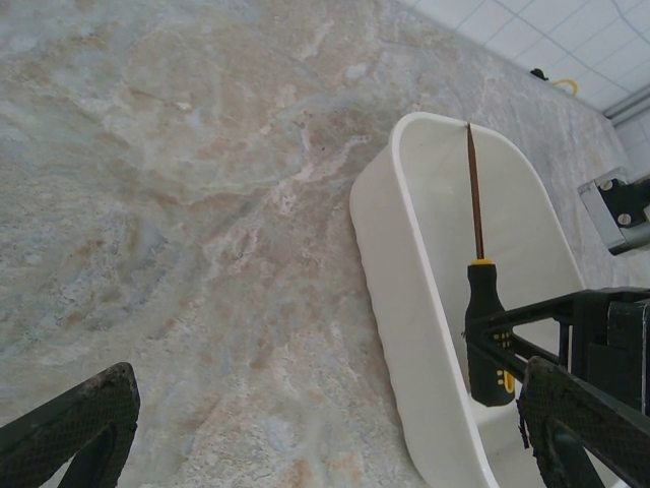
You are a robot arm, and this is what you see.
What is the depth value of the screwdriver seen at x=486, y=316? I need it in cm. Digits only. 25.3
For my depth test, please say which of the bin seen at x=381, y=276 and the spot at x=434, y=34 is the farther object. spot at x=434, y=34
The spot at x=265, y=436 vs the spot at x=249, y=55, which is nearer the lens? spot at x=265, y=436
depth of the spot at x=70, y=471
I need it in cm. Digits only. 8.0
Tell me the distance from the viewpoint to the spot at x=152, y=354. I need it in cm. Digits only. 18.4
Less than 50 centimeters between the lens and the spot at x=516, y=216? yes
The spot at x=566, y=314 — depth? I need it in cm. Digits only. 20.6
